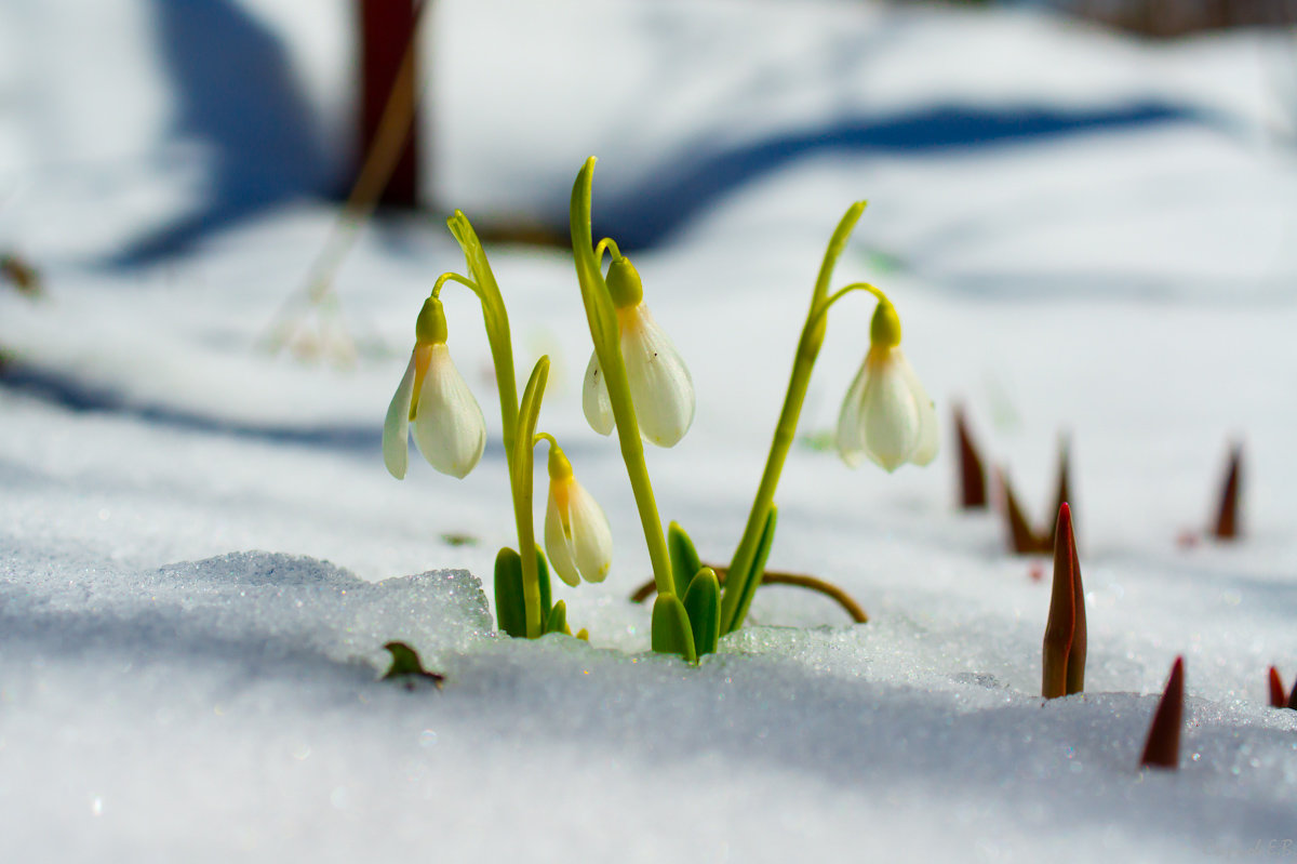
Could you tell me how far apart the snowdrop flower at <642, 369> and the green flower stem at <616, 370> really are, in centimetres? Measured point to point, the snowdrop flower at <642, 369> and the green flower stem at <616, 370> are 0.4 cm apart.
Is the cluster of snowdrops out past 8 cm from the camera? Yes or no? yes
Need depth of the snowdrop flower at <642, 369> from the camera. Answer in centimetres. Along the camera's viewing axis, the snowdrop flower at <642, 369> is 17.7 cm out.
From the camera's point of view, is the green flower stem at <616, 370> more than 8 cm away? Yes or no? yes
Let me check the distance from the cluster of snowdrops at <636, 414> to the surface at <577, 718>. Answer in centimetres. The estimated distance from the surface at <577, 718> to the cluster of snowdrops at <636, 414> is 4.4 cm.
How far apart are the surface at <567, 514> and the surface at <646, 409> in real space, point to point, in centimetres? The surface at <567, 514> and the surface at <646, 409> sit about 1.9 cm from each other.
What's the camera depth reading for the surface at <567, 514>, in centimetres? Measured from the camera, the surface at <567, 514> is 18.1 cm away.
